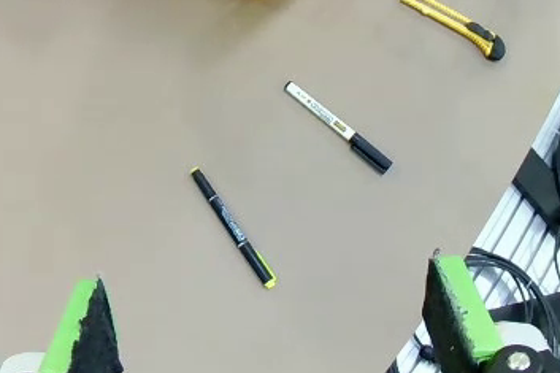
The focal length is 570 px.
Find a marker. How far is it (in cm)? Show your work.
Position in the image: (378, 161)
Edge pixels: (288, 82), (387, 168)
Size in pixels = sqrt((387 - 288)^2 + (168 - 82)^2) = 131 px
Actual size ≈ 13.7 cm
Distance = focal length * actual size / size in pixels = 570 * 13.7 / 131 = 59.6 cm
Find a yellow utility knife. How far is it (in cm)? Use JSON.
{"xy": [490, 43], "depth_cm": 64.6}
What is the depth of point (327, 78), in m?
0.61
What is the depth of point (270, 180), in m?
0.56
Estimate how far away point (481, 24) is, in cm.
67.3
